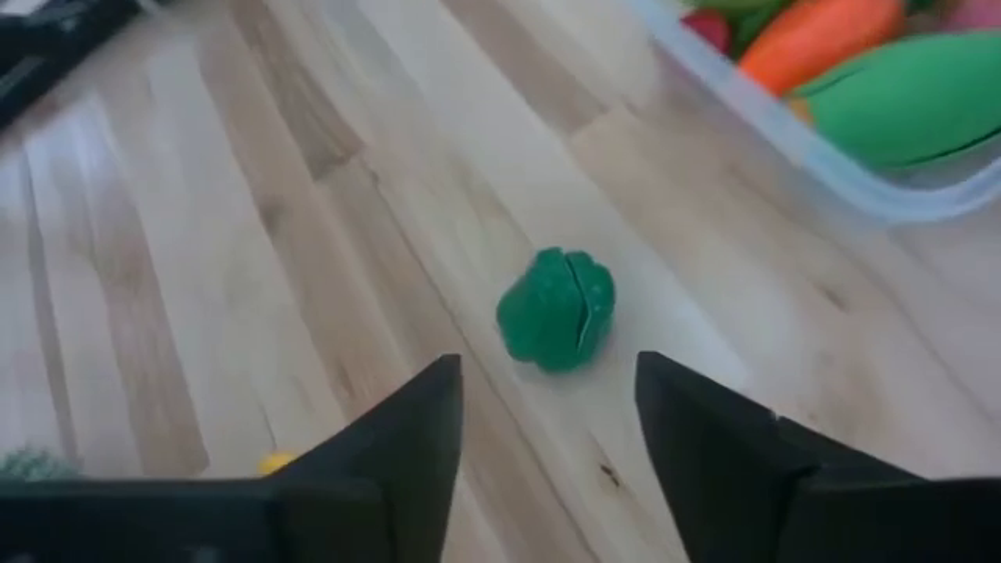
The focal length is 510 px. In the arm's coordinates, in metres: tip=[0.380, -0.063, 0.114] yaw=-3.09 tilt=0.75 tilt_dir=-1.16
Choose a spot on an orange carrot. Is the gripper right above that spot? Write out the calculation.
Orange carrot: pixel (825, 30)
Spot straight below the gripper: (617, 417)
Offset right in the image ≈ 0.099 m
Offset up in the image ≈ 0.146 m
Image right, in the arm's axes = (cos(yaw), sin(yaw)) = (cos(-3.09), sin(-3.09)) = (-0.999, -0.052)
Image up, in the arm's axes = (-sin(yaw), cos(yaw)) = (0.052, -0.999)
Move = offset right × image right + offset up × image up = 0.099 × (-0.999, -0.052) + 0.146 × (0.052, -0.999) = (-0.091, -0.151) m
Target = tip + move = (0.380, -0.063) + (-0.091, -0.151) = (0.289, -0.214) m
Length of the move = √((-0.091)² + (-0.151)²) = 0.176 m
Lined up (within 0.02 m)? 0.176 ≥ 0.02, so no
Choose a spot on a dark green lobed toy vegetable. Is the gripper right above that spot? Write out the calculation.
Dark green lobed toy vegetable: pixel (557, 305)
Spot straight below the gripper: (617, 417)
Offset right in the image ≈ -0.014 m
Offset up in the image ≈ 0.038 m
Image right, in the arm's axes = (cos(yaw), sin(yaw)) = (cos(-3.09), sin(-3.09)) = (-0.999, -0.052)
Image up, in the arm's axes = (-sin(yaw), cos(yaw)) = (0.052, -0.999)
Move = offset right × image right + offset up × image up = -0.014 × (-0.999, -0.052) + 0.038 × (0.052, -0.999) = (0.016, -0.037) m
Target = tip + move = (0.380, -0.063) + (0.016, -0.037) = (0.396, -0.100) m
Length of the move = √(0.016² + (-0.037)²) = 0.040 m
Lined up (within 0.02 m)? 0.040 ≥ 0.02, so no
